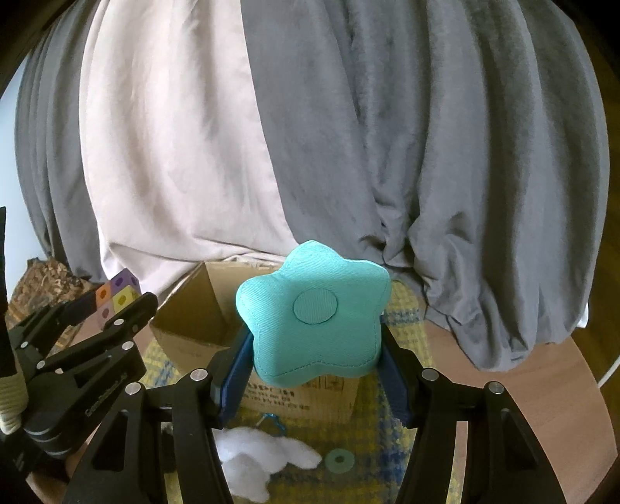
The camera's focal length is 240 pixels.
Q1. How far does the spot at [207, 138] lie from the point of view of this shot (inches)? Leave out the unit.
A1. 12.5

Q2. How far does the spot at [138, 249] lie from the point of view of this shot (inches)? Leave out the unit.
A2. 14.3

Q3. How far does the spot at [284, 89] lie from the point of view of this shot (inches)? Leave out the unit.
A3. 11.6

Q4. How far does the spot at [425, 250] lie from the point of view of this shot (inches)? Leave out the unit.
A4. 13.7

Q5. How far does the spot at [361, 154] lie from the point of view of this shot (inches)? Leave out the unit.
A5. 12.3

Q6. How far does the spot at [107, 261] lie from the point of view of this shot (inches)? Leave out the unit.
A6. 14.1

